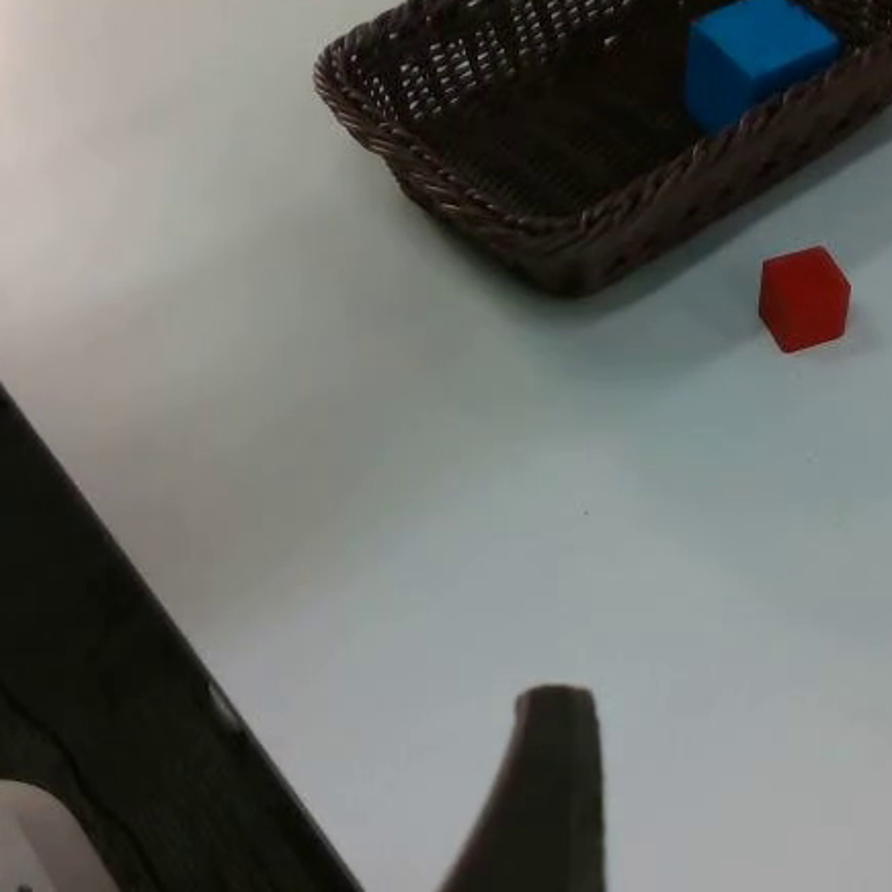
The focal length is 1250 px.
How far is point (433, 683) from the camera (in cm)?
44.4
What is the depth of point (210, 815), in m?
1.23
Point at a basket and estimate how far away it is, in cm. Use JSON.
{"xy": [431, 175], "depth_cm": 53.0}
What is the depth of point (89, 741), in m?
1.29
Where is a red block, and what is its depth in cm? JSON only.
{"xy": [804, 300], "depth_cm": 51.7}
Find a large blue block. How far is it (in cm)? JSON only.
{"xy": [765, 52], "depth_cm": 56.9}
